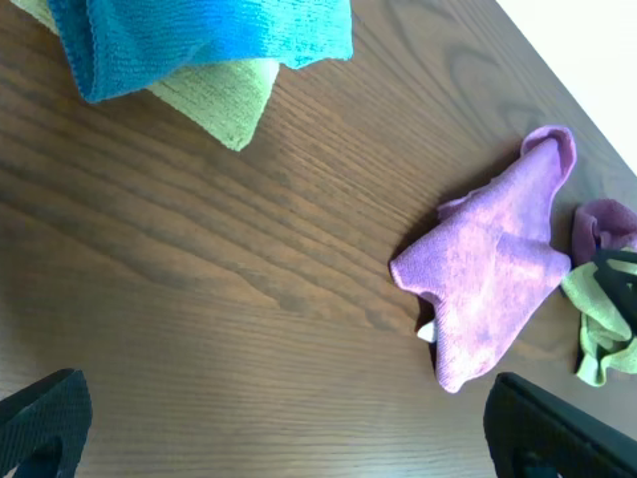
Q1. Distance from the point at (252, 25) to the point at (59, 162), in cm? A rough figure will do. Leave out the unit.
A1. 10

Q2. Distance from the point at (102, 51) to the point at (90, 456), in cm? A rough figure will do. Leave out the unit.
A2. 17

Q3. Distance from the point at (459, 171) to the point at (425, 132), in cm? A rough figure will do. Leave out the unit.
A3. 6

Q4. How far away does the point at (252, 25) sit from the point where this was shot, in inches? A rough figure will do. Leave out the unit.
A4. 7

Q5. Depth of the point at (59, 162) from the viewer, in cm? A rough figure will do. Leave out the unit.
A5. 18

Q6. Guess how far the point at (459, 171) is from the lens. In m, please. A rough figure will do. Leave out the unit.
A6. 0.40

